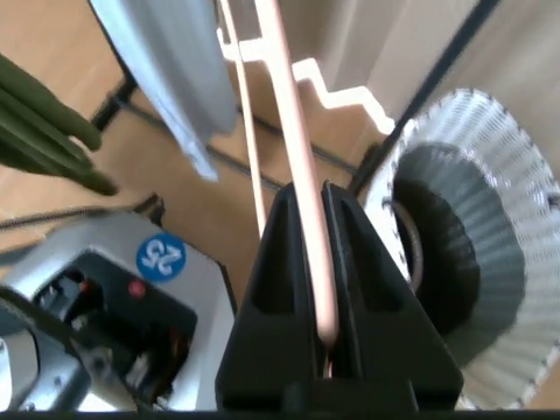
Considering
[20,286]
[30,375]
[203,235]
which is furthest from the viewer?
[203,235]

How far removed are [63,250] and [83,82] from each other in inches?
26.41

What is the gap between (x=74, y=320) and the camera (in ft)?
2.54

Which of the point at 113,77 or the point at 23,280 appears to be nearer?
the point at 23,280

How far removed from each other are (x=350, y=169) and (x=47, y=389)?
920 millimetres

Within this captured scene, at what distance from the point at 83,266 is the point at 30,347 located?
1.400 ft

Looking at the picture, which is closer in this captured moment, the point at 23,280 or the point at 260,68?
the point at 23,280

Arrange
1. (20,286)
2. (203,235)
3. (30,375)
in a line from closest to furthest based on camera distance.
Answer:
1. (30,375)
2. (20,286)
3. (203,235)

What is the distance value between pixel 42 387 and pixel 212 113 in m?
0.55

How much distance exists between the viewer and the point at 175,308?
76.8cm

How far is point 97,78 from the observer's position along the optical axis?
120.5 cm

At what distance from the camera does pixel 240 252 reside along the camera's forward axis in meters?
1.07

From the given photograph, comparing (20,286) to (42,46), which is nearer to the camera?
(20,286)

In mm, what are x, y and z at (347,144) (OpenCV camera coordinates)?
(202, -199, 1144)

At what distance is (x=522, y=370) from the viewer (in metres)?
0.65

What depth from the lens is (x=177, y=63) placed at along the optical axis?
1.919 feet

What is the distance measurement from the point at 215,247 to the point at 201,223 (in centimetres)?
8.2

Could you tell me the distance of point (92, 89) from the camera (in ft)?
3.93

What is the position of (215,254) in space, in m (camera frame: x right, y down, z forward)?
(-0.182, 0.126, 1.070)

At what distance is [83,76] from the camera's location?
3.952 ft

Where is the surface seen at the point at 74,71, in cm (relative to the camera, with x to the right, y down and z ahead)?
(-65.3, -43.9, 120.7)

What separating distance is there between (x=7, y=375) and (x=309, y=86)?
3.396ft

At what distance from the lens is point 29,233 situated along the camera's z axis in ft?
3.46
